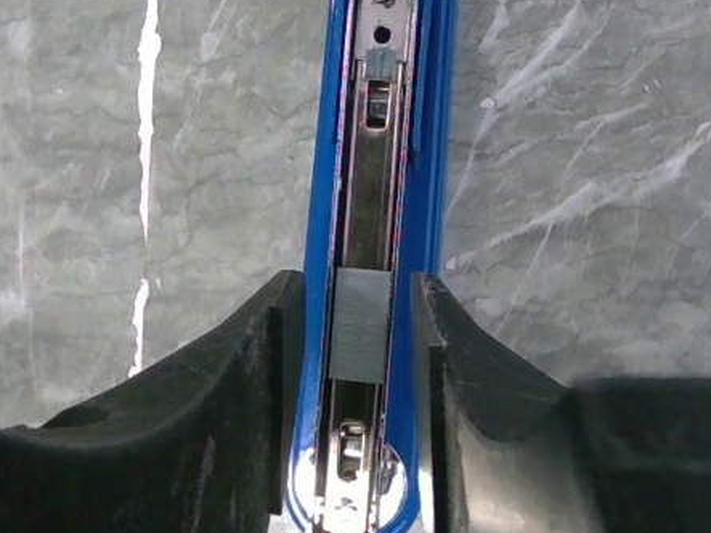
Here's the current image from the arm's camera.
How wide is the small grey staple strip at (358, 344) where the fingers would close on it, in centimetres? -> ~1.2 cm.
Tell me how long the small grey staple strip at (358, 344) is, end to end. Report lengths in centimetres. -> ~2.5 cm.
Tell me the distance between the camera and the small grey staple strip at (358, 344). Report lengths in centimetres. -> ~15.8 cm.
